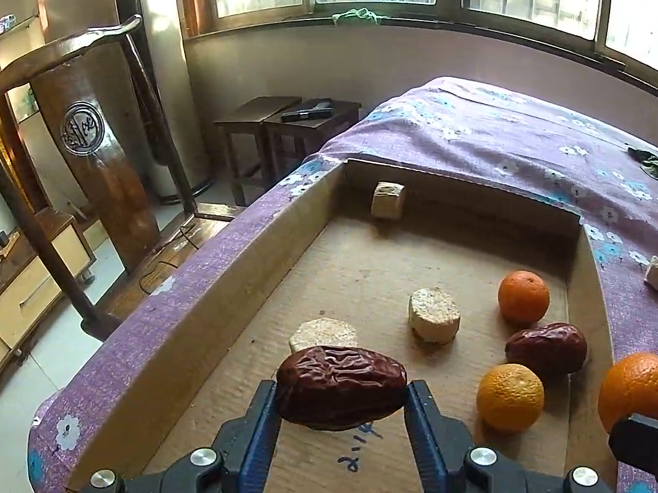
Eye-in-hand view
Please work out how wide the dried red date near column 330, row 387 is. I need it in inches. 1.1 in.
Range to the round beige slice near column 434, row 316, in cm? 18.3 cm.
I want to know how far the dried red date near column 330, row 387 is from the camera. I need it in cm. 10.3 cm.
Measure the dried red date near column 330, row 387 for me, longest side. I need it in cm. 4.1 cm.
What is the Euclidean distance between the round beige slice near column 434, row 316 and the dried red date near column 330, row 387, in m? 0.098 m.
